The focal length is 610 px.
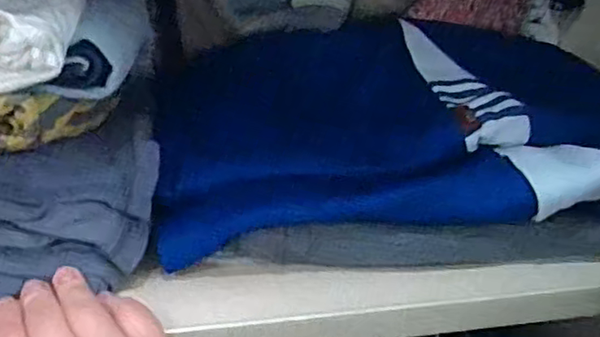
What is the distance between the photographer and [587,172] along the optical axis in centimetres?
33.5

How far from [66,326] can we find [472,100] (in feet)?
0.841

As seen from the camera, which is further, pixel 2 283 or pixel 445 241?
pixel 445 241

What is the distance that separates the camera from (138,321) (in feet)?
0.923

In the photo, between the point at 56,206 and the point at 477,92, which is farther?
the point at 477,92

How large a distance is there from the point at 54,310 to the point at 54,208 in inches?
2.29

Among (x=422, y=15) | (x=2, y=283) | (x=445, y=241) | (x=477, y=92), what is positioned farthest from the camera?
(x=422, y=15)

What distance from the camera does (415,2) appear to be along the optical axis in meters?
0.518

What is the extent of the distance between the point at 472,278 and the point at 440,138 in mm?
82

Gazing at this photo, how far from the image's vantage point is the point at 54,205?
31.5 centimetres

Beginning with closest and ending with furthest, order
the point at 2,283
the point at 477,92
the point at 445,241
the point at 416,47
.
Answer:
the point at 2,283, the point at 445,241, the point at 477,92, the point at 416,47

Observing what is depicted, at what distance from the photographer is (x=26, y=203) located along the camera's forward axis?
31.2 centimetres

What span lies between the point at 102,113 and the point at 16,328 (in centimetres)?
14.1

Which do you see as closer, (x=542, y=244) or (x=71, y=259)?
(x=71, y=259)

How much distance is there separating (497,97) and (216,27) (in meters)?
0.243

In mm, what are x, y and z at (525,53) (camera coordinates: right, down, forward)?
(181, -93, 477)

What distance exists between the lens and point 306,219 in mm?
329

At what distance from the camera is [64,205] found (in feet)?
1.038

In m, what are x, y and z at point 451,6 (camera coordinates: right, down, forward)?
(0.130, -0.139, 0.512)

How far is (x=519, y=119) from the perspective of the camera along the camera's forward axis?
0.351 m

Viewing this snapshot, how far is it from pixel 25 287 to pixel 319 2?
0.970 feet

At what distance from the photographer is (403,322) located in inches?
12.20

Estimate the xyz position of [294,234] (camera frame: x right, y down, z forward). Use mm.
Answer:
(-3, 36, 330)
